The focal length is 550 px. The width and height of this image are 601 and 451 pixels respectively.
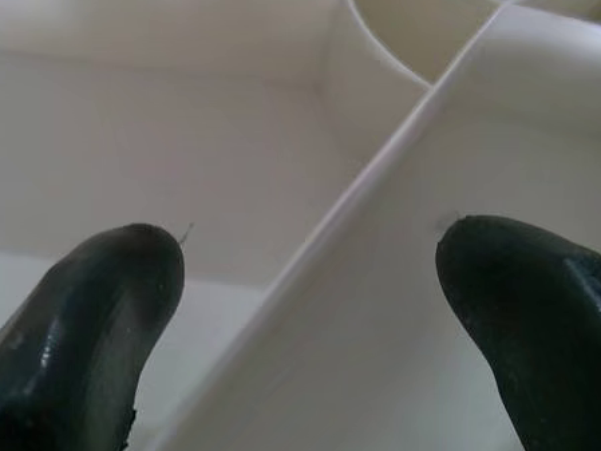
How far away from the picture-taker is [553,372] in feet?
0.236

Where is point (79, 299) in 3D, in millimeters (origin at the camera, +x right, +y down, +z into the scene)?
(-27, 9, 66)

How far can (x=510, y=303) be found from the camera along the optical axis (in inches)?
3.23

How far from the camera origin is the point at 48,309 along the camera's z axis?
64 mm

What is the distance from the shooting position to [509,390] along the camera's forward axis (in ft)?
0.274

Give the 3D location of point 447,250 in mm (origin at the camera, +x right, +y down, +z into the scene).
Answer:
(27, 5, 100)

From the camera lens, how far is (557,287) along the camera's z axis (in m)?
0.071

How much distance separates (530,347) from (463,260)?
0.021 metres

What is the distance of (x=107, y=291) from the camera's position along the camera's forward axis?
69mm

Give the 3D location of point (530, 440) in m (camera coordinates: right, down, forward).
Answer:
(0.032, 0.030, 0.078)

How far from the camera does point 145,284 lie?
80 millimetres

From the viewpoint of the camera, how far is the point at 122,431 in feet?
0.245

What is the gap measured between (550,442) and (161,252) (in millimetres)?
63

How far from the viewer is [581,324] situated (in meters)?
0.067

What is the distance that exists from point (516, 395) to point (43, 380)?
0.212 feet
